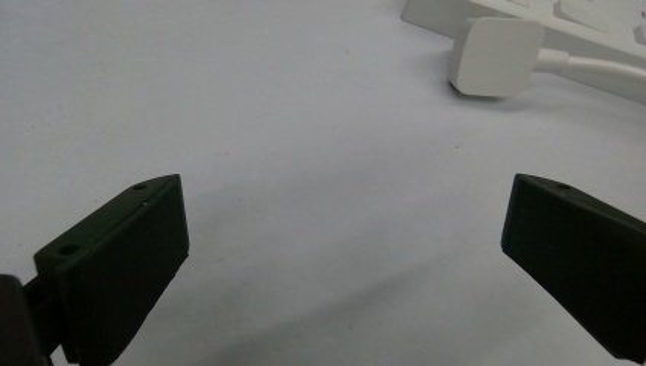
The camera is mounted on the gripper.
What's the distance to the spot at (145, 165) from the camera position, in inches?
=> 5.3in
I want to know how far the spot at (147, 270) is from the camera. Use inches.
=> 2.9in
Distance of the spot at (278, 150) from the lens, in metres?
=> 0.145m
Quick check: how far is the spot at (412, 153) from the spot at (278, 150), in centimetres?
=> 6.1cm
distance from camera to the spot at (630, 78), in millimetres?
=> 161mm
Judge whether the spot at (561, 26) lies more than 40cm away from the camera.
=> no
